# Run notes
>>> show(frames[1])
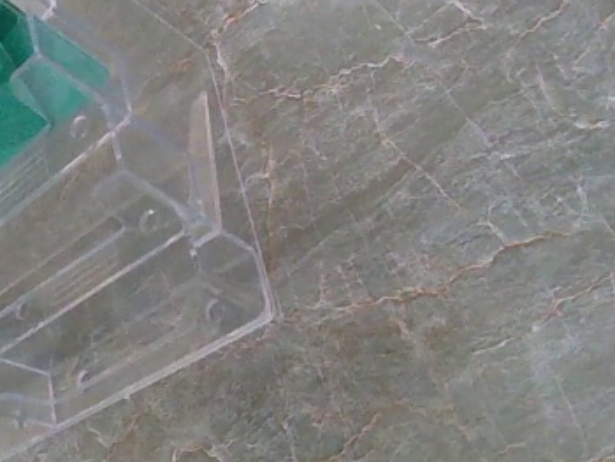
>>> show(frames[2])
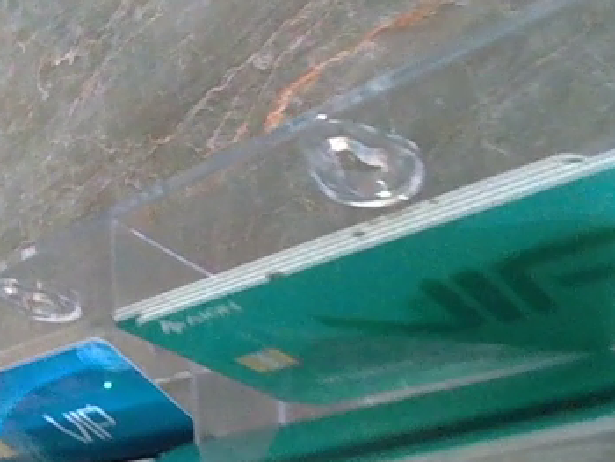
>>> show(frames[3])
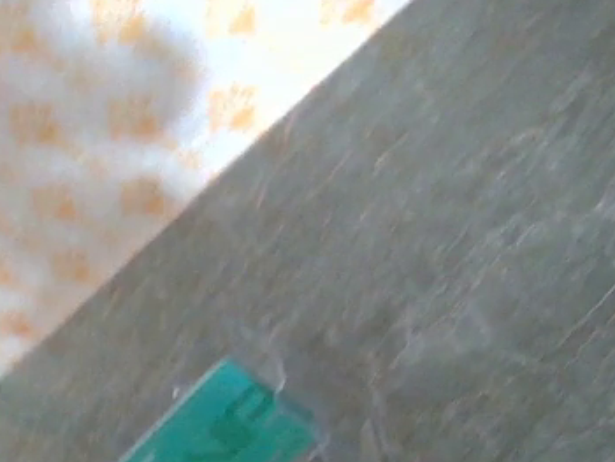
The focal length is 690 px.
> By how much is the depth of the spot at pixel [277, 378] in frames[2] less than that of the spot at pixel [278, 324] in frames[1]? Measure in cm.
5.8
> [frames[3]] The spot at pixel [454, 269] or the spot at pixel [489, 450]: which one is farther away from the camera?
spot at pixel [454, 269]
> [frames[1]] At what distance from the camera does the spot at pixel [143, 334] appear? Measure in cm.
22.4
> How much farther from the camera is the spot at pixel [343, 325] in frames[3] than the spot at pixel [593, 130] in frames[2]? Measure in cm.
22.8
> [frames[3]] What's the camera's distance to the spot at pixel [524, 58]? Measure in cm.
42.0
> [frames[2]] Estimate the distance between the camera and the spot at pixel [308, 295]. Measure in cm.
10.8
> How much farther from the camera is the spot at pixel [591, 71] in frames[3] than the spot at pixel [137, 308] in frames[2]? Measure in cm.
25.2
